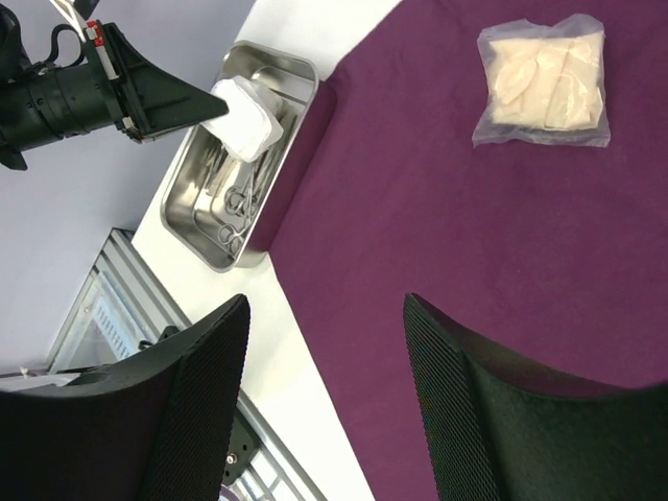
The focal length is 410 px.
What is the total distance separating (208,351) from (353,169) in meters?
0.330

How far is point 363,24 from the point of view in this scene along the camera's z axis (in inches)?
16.64

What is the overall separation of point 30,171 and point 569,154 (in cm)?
59.6

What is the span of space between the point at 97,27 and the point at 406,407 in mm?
425

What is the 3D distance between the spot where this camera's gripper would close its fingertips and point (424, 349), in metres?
0.041

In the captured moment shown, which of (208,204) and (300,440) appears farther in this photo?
(208,204)

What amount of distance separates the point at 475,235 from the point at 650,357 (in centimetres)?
14.4

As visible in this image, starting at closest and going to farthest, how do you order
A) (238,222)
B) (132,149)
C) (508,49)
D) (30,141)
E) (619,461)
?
(619,461)
(508,49)
(30,141)
(238,222)
(132,149)

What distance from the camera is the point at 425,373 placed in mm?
122

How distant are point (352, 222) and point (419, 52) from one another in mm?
174

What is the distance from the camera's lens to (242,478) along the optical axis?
44.0cm

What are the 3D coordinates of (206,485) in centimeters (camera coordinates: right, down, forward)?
(-3.1, 5.9, 10.0)

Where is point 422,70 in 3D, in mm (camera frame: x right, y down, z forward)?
(88, -168, 379)

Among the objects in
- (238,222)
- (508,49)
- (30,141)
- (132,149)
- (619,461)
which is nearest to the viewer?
(619,461)

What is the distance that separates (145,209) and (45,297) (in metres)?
0.203

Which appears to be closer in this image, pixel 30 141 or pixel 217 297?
pixel 30 141

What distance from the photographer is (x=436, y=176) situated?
36.2cm

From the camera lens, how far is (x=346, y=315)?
39.6 cm

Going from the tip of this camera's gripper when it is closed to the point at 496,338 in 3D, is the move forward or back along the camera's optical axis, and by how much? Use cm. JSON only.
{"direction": "forward", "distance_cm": 17.2}

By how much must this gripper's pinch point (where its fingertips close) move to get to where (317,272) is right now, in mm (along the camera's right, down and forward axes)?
(-11, 5, 270)

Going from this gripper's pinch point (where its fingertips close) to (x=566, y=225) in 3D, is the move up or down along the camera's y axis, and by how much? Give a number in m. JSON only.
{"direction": "up", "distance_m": 0.037}

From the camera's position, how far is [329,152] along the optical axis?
42.7 centimetres

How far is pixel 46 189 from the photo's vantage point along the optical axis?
531 mm

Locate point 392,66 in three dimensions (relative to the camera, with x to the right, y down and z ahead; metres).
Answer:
(0.063, -0.179, 0.396)

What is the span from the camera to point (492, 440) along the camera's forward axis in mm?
71

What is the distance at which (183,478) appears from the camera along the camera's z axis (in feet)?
0.280

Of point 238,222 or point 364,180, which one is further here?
point 238,222
